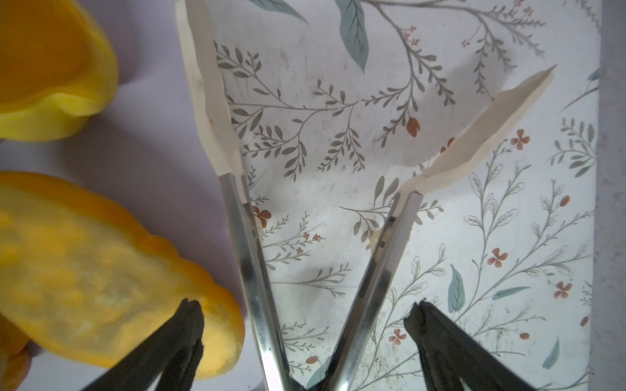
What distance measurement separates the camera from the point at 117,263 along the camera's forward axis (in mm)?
90

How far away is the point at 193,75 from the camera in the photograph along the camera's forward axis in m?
0.085

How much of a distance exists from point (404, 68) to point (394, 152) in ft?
0.149

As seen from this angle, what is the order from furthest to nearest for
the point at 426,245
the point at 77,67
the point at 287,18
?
the point at 426,245 > the point at 287,18 > the point at 77,67

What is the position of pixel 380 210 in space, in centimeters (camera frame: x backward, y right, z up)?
(-14.0, 4.4, -1.2)

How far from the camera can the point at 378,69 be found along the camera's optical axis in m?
0.126

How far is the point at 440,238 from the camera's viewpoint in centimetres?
14.7

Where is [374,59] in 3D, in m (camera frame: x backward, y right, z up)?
(-0.125, 0.036, 0.070)

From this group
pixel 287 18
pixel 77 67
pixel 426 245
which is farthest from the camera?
pixel 426 245

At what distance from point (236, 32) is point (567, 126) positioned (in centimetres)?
21.1

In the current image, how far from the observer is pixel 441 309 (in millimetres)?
156

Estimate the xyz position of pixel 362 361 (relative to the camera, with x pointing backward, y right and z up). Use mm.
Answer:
(-157, 37, -115)

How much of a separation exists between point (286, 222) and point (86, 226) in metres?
0.088

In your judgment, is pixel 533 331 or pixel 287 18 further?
pixel 533 331

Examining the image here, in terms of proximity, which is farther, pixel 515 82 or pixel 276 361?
pixel 515 82

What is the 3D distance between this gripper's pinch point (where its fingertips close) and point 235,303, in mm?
49

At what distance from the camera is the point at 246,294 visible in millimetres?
97

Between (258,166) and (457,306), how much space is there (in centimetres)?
16.6

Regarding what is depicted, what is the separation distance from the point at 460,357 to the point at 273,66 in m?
0.142

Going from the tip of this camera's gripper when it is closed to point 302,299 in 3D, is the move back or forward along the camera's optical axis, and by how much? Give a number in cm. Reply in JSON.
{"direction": "forward", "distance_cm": 5.1}

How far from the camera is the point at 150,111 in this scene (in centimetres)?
11.6

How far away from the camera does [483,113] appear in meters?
0.133

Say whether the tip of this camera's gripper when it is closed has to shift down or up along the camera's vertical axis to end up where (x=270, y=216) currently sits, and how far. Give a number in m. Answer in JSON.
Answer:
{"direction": "up", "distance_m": 0.035}

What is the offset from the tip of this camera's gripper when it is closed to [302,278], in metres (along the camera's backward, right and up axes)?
(-0.048, -0.004, -0.003)

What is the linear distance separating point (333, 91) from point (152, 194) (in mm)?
116

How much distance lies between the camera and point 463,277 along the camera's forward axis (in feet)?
0.503

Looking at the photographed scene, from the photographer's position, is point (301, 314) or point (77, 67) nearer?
point (77, 67)
